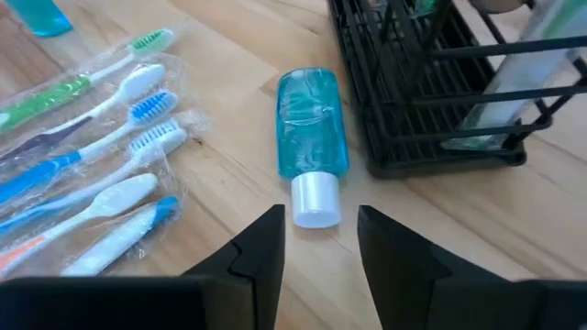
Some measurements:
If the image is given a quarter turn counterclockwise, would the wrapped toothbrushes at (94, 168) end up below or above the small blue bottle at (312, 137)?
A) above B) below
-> B
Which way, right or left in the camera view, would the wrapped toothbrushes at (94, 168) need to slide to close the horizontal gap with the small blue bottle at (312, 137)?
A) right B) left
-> A
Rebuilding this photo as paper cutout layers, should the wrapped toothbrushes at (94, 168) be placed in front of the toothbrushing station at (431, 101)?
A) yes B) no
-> B
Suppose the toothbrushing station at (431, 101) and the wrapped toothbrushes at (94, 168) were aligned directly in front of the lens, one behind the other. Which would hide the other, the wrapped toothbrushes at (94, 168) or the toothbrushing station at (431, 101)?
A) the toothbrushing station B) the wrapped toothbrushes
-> A
